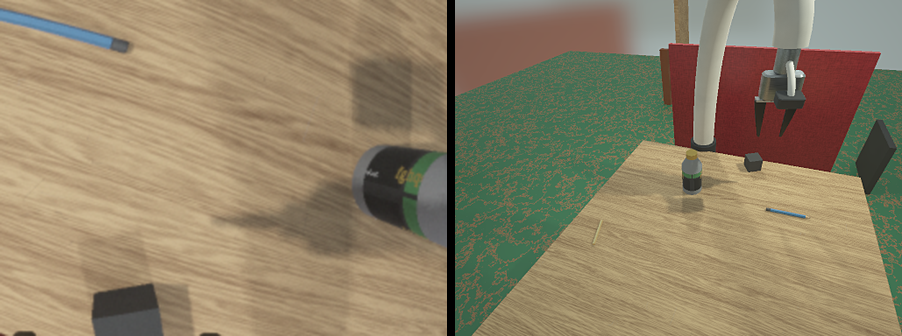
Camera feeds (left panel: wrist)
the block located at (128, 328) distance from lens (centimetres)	23.2
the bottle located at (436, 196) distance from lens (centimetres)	21.8
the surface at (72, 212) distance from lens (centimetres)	25.5
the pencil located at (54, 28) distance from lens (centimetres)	23.3
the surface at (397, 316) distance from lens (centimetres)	33.3
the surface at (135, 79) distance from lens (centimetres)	25.6
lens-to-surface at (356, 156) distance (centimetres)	30.2
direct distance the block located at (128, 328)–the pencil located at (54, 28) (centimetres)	18.7
